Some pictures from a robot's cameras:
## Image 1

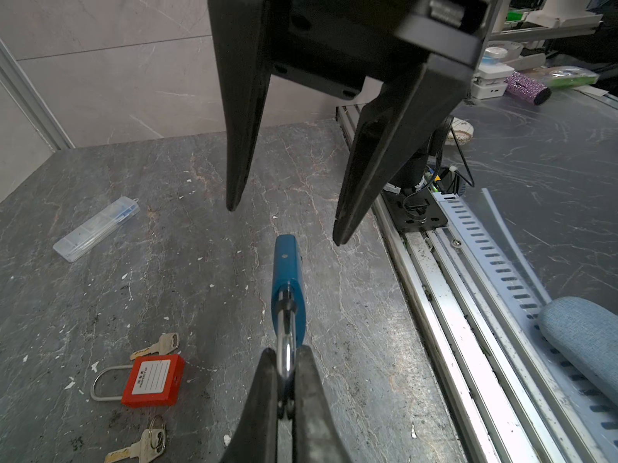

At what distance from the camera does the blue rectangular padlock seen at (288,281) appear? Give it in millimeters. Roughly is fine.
Approximately 104 mm.
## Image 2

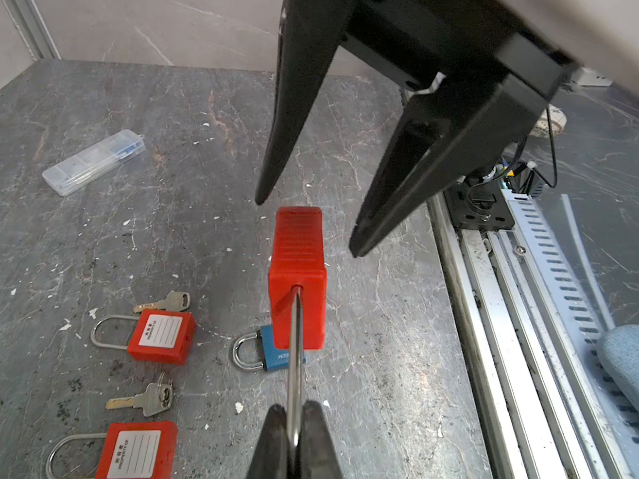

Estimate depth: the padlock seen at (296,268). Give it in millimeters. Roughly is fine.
Approximately 113 mm.
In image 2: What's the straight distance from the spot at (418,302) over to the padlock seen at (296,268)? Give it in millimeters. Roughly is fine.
Approximately 253 mm.
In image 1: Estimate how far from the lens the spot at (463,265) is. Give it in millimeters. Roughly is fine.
Approximately 341 mm.
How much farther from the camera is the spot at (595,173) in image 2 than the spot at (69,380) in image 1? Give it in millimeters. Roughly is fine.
222 mm.
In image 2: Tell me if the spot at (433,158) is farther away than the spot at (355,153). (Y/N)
N.
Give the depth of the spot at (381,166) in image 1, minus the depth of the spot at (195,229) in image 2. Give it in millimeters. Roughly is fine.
-267 mm.
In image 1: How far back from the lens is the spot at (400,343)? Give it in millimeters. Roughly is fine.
Approximately 285 mm.
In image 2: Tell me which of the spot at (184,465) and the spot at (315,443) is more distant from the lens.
The spot at (184,465).
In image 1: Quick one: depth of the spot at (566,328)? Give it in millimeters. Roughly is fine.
Approximately 261 mm.
